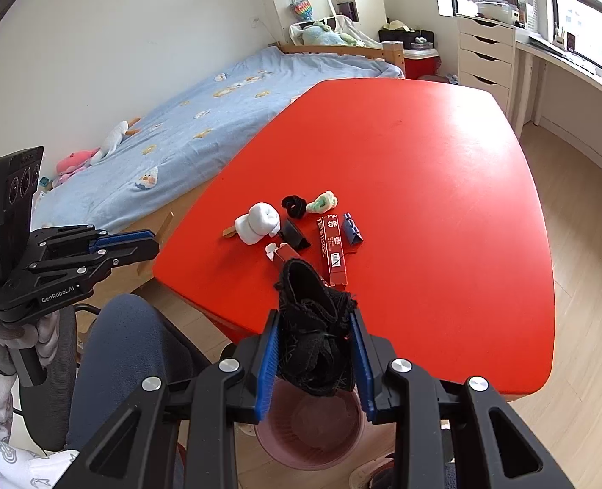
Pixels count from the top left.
Straight-line distance, the spot at (512, 359) to the crumpled black cloth at (315, 339)? Use centimetres. -> 20 cm
Tell me how far it is between the spot at (149, 83) and the spot at (352, 120). Use centimetres. -> 158 cm
What's the z-distance of the crumpled black cloth at (315, 339) from the camera? Use centimetres. -> 10 cm
Depth difference? the spot at (322, 105) vs. the spot at (487, 165). Use centimetres. -> 24 cm
Between the spot at (512, 359) and the spot at (149, 83), which is at greater depth? -> the spot at (149, 83)
Could you check if the spot at (480, 122) is closer to the camera than 72 cm? Return a boolean. -> true
If you measured straight from the spot at (487, 165) to the spot at (480, 122) with a ruler, what would you get? Use centimetres. -> 17 cm
